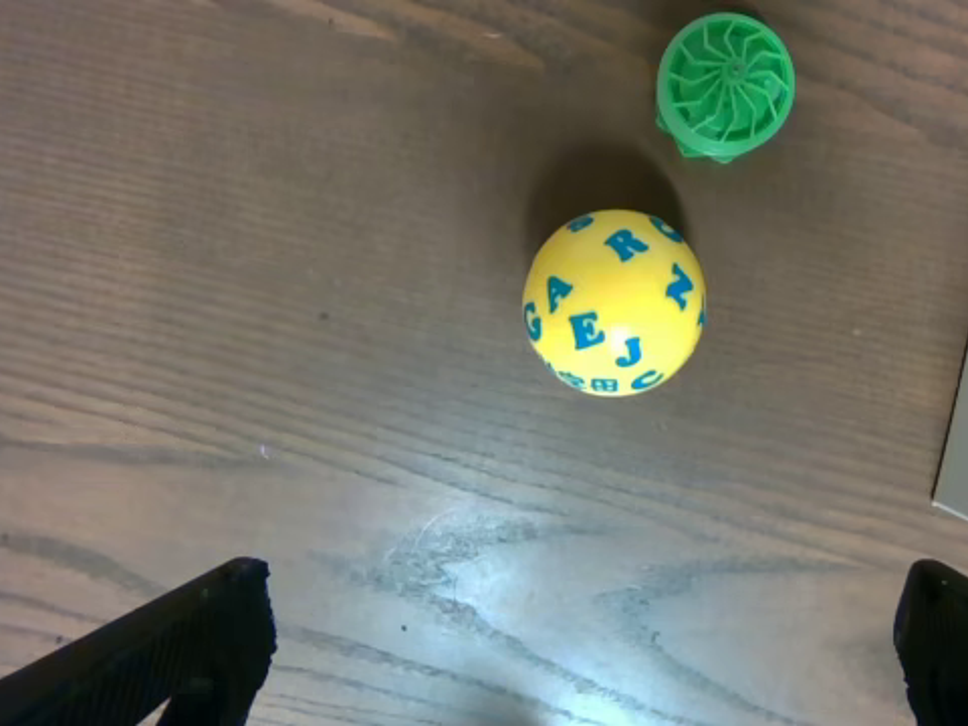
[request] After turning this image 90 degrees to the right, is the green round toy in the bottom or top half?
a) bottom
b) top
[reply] a
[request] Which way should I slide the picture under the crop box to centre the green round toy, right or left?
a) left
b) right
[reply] a
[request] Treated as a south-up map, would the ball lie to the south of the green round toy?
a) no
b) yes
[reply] a
